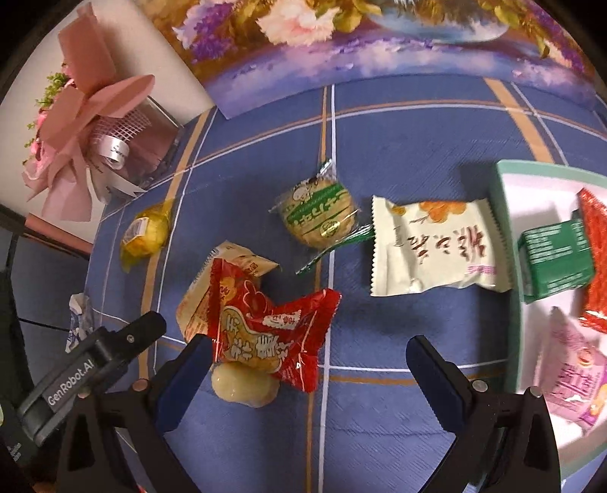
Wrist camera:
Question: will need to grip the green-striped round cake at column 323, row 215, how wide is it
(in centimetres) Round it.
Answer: approx. 5 cm

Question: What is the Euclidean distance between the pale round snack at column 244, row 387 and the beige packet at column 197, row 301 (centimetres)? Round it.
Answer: approx. 7 cm

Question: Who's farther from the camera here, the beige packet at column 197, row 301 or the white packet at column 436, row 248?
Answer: the beige packet

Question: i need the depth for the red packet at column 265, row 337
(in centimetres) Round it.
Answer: approx. 11 cm

